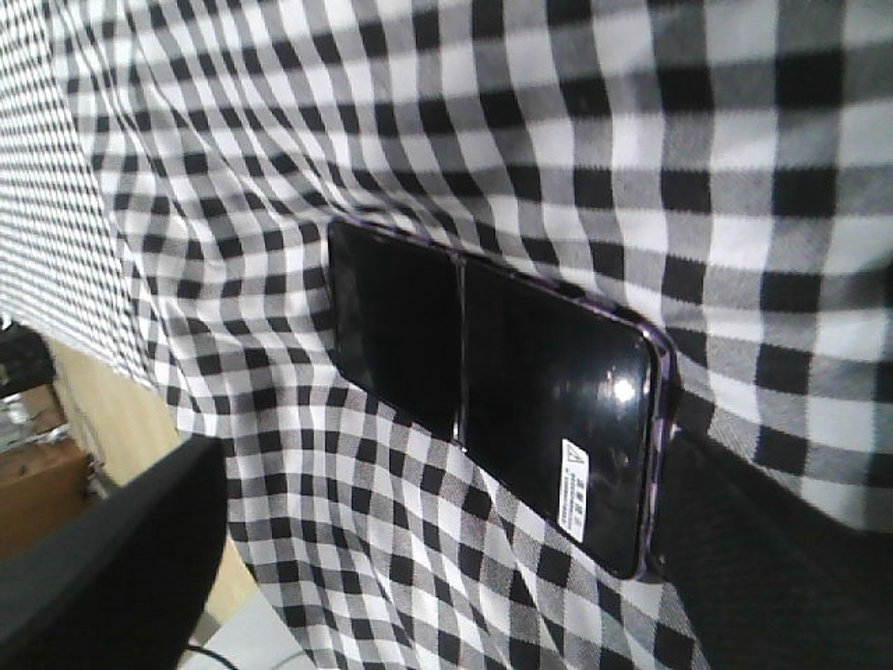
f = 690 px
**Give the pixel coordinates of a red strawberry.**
No red strawberry visible

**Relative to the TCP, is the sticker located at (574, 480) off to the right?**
Yes

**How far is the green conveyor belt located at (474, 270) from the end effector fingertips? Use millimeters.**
Not in the image

